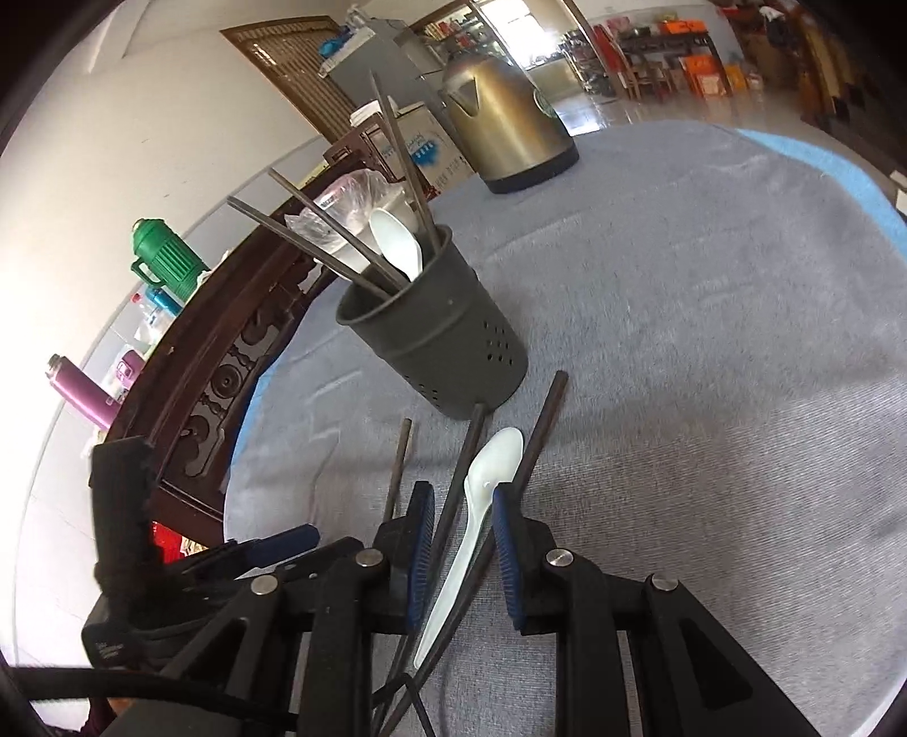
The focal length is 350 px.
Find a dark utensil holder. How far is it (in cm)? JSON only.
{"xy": [442, 334], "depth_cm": 17.4}
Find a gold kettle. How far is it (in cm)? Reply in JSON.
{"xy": [517, 144], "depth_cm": 36.3}
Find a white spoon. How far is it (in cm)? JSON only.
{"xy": [401, 249], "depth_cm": 19.5}
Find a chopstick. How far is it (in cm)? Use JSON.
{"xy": [357, 280], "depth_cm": 19.9}
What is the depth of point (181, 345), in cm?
42.6
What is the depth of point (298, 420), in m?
0.369
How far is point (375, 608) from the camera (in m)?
0.066
